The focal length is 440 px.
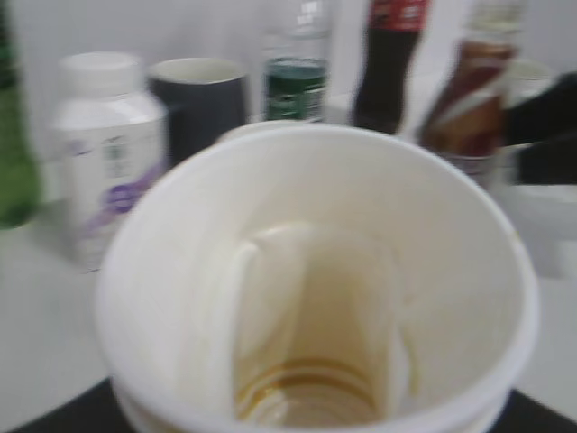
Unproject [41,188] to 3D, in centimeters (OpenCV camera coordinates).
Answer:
(-17.7, -0.9, 32.1)

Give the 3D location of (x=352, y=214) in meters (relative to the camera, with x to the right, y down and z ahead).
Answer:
(0.016, 0.003, 0.111)

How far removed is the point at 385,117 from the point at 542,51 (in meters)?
0.459

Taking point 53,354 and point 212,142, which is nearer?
point 53,354

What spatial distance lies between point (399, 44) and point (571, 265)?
0.236m

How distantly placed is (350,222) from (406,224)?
0.015 metres

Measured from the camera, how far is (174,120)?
1.142 feet

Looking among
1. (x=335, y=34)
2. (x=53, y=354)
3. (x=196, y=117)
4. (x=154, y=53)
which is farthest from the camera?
(x=335, y=34)

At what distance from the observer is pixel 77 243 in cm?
27.0

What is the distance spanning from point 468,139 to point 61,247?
272mm

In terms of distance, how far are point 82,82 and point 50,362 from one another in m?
0.142

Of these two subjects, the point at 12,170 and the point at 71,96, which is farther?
the point at 12,170

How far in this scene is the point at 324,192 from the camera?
10.9 cm

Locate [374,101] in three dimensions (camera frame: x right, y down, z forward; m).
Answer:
(0.089, -0.103, 0.459)

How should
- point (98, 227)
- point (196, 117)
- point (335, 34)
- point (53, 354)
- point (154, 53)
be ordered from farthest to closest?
point (335, 34) > point (154, 53) > point (196, 117) > point (98, 227) > point (53, 354)

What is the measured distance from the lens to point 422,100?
580mm

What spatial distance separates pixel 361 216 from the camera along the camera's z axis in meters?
0.110

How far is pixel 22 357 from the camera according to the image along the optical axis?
21.7cm

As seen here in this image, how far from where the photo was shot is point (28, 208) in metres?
0.312

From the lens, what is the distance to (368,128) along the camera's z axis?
1.562 feet

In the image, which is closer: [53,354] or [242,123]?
[53,354]

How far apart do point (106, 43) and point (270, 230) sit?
35.2cm

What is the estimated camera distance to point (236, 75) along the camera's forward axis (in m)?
0.384
